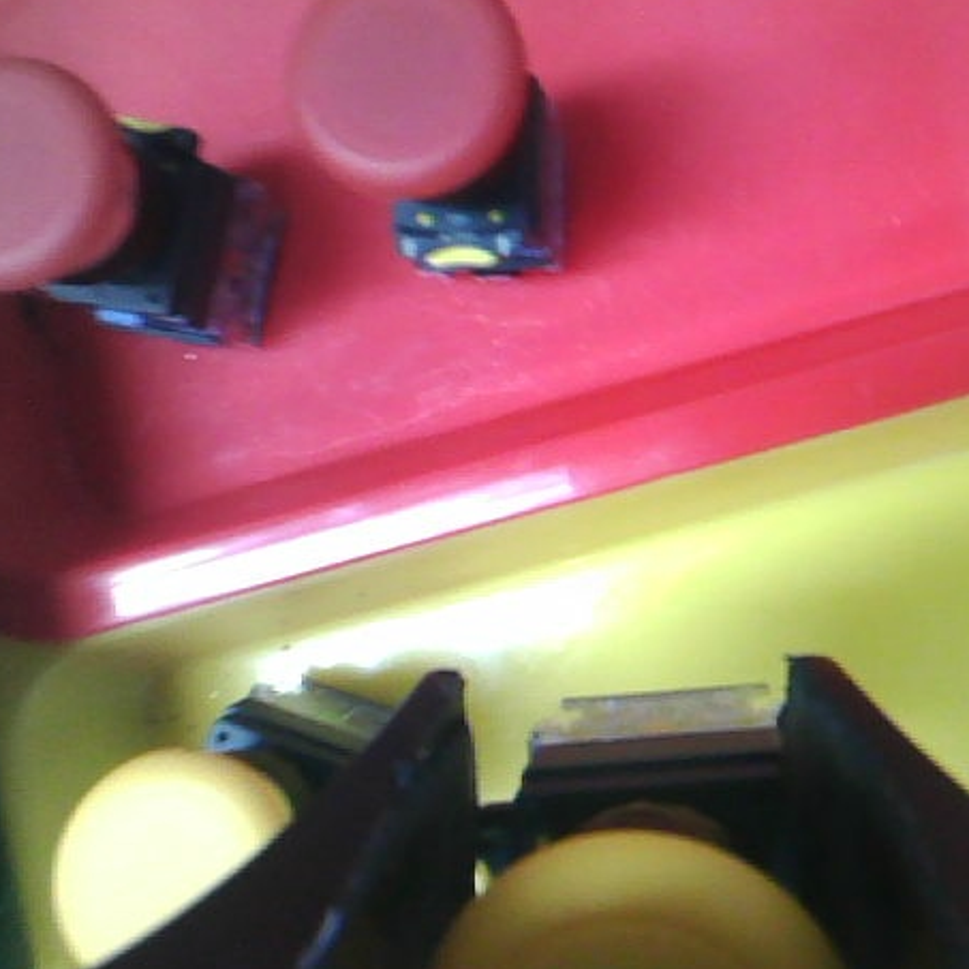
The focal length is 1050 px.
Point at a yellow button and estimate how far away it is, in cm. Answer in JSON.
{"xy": [172, 818], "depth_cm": 16.3}
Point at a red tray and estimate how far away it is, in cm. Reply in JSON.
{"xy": [871, 195], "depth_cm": 23.8}
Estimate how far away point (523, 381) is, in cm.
24.1
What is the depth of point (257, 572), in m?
0.21
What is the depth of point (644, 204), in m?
0.24
